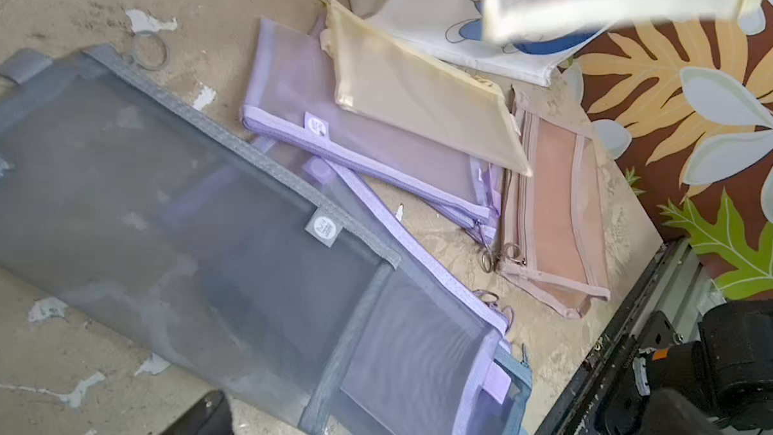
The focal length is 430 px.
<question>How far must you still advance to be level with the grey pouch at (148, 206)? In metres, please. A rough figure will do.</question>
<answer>0.15</answer>
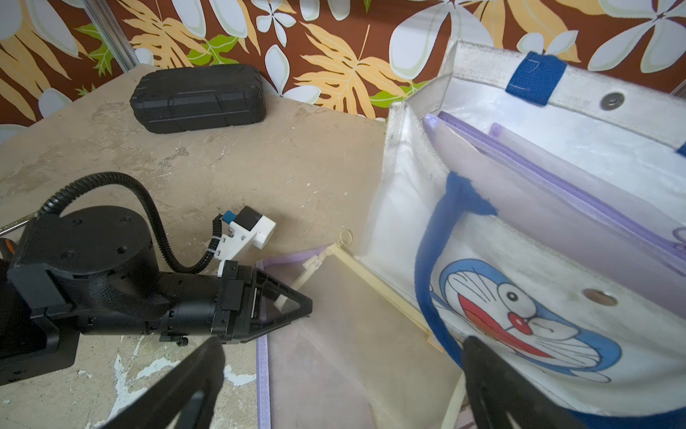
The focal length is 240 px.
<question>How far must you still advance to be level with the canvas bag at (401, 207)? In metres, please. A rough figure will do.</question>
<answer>0.14</answer>
